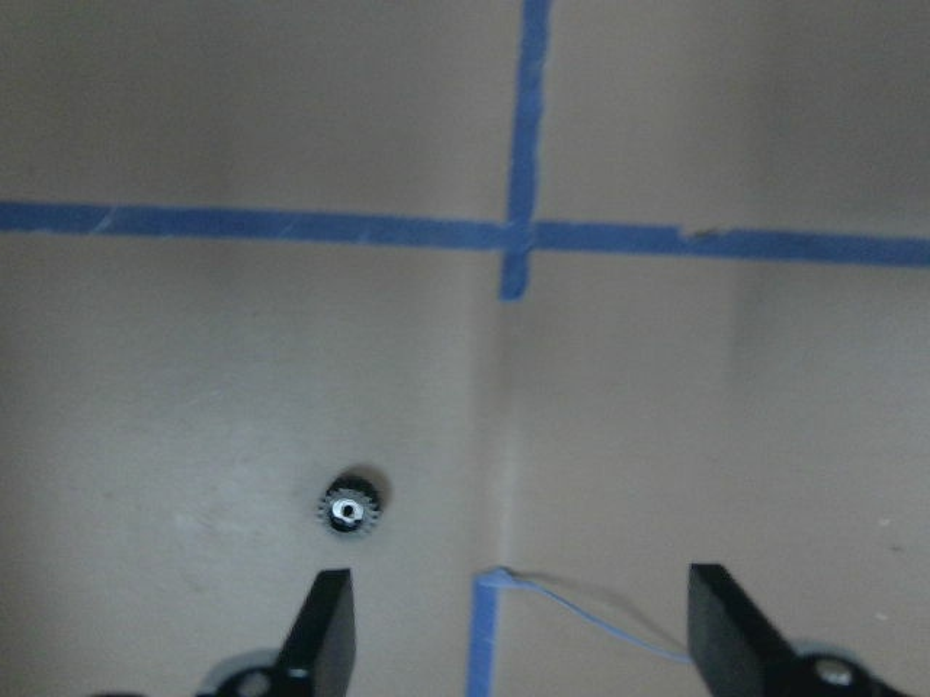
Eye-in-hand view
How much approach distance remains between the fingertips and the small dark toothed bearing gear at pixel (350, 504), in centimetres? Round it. 9
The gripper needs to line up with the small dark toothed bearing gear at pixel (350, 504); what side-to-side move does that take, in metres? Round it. 0.05 to the left
